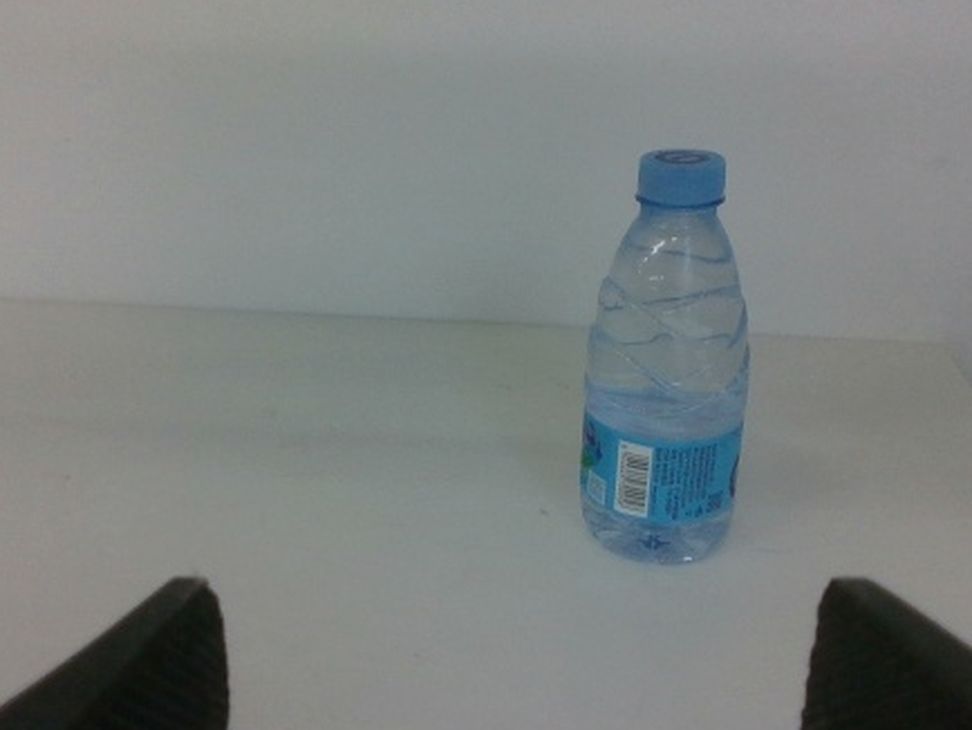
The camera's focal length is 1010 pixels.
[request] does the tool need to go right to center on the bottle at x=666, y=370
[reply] Yes
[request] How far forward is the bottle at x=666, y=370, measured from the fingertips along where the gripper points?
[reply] 26 cm more.
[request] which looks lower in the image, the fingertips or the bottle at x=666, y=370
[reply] In the image, the fingertips appear lower than the bottle at x=666, y=370.
